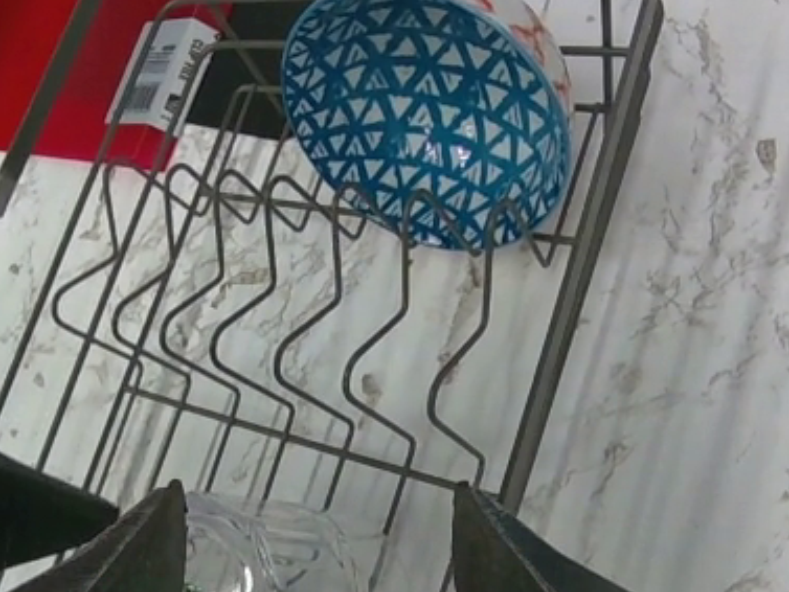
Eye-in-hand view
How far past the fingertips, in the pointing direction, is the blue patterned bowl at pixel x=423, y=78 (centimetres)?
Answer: About 24.2 centimetres, forward only.
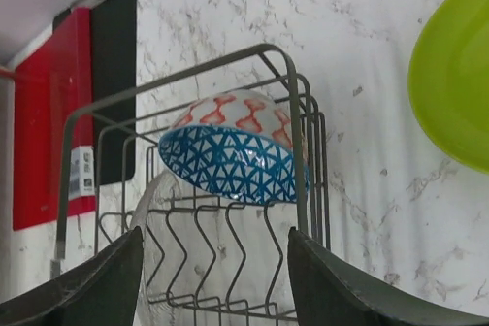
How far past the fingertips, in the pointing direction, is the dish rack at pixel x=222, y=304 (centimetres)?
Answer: About 7.5 centimetres, forward only.
